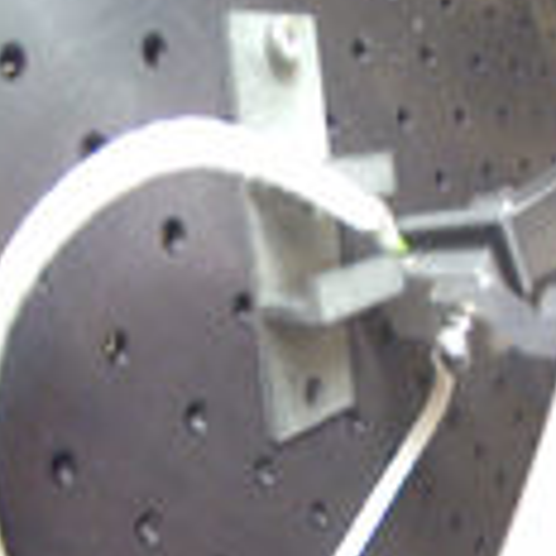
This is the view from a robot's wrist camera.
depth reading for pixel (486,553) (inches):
7.9
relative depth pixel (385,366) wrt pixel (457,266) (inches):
2.0
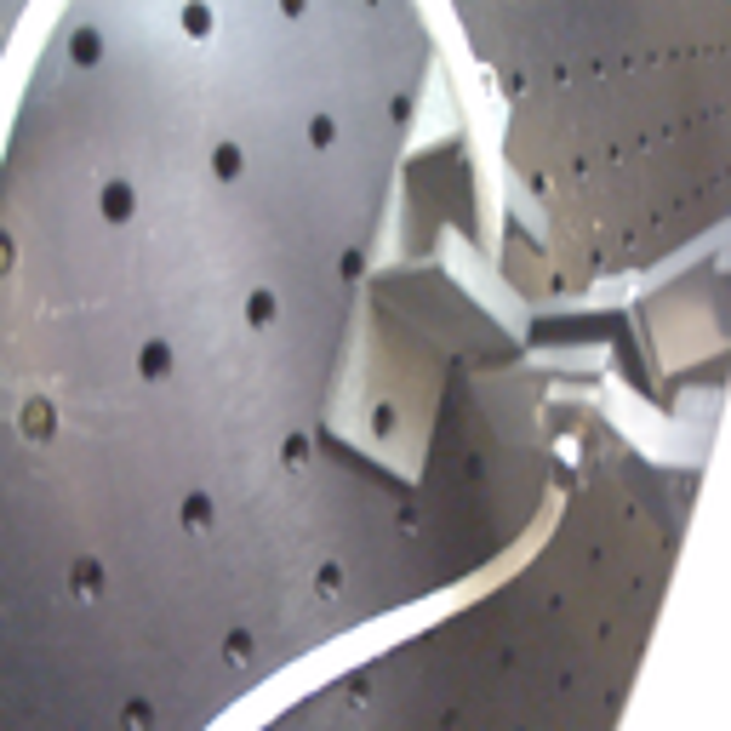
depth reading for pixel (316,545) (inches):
5.0
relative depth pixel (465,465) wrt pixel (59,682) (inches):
2.3
